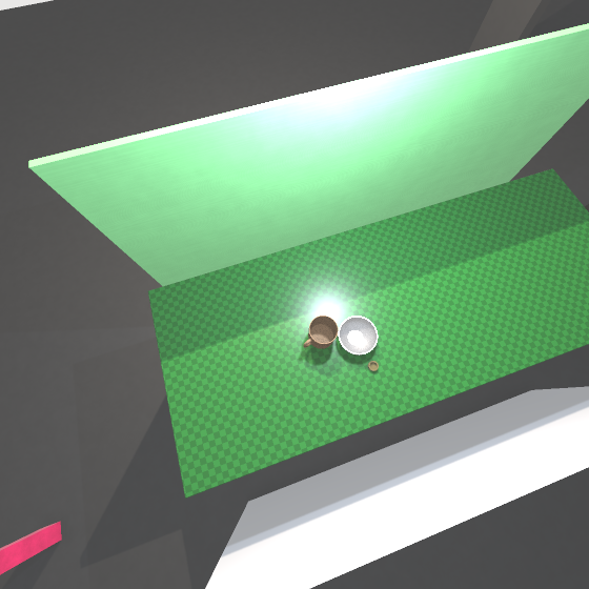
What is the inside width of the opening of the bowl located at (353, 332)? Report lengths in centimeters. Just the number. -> 12.1
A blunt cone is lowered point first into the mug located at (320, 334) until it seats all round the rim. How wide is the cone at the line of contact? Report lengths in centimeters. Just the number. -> 8.7
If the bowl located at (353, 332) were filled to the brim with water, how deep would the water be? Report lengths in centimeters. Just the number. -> 4.4
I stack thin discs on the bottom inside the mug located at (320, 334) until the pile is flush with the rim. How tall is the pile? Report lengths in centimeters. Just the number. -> 9.5
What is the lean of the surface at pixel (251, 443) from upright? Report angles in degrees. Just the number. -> 90
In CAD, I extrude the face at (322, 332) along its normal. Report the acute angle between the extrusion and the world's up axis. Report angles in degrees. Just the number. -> 0
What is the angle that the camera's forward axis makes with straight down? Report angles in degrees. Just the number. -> 20
